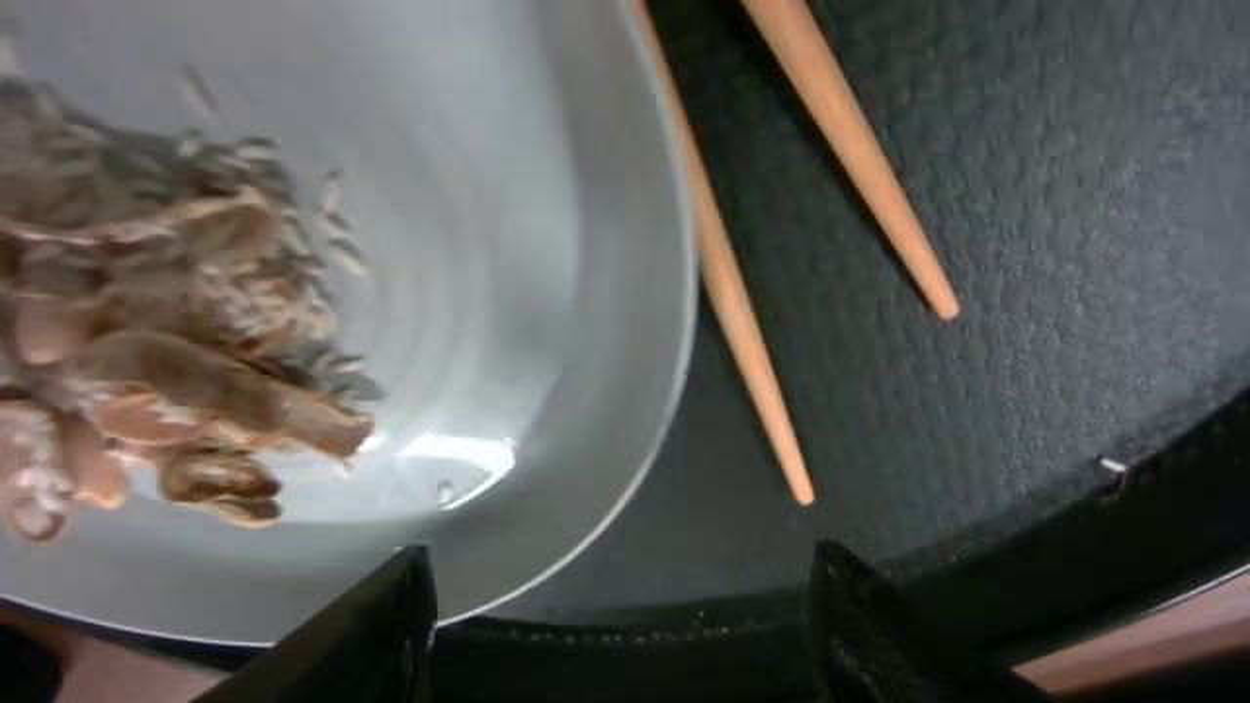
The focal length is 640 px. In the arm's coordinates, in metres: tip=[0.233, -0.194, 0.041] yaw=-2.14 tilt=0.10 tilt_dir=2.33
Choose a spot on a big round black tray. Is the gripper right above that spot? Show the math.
Big round black tray: at (1034, 311)
Going straight down, the gripper lands at: (626, 430)
Offset right in the image ≈ 0.081 m
Offset up in the image ≈ 0.020 m
Image right, in the arm's axes = (cos(yaw), sin(yaw)) = (cos(-2.14), sin(-2.14)) = (-0.539, -0.842)
Image up, in the arm's axes = (-sin(yaw), cos(yaw)) = (0.842, -0.539)
Move = offset right * image right + offset up * image up = 0.081 * (-0.539, -0.842) + 0.020 * (0.842, -0.539) = (-0.027, -0.079) m
Target = tip + move = (0.233, -0.194) + (-0.027, -0.079) = (0.206, -0.273) m
Distance to move = sqrt((-0.027)^2 + (-0.079)^2) = 0.083 m
Lined up (within 0.02 m)? 0.083 >= 0.02, so no
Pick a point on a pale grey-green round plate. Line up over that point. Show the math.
Pale grey-green round plate: at (547, 215)
Going straight down, the gripper lands at: (626, 430)
Offset right in the image ≈ -0.015 m
Offset up in the image ≈ 0.039 m
Image right, in the arm's axes = (cos(yaw), sin(yaw)) = (cos(-2.14), sin(-2.14)) = (-0.539, -0.842)
Image up, in the arm's axes = (-sin(yaw), cos(yaw)) = (0.842, -0.539)
Move = offset right * image right + offset up * image up = -0.015 * (-0.539, -0.842) + 0.039 * (0.842, -0.539) = (0.041, -0.008) m
Target = tip + move = (0.233, -0.194) + (0.041, -0.008) = (0.274, -0.202) m
Distance to move = sqrt(0.041^2 + (-0.008)^2) = 0.042 m
Already lined up (within 0.02 m)? 0.042 >= 0.02, so no
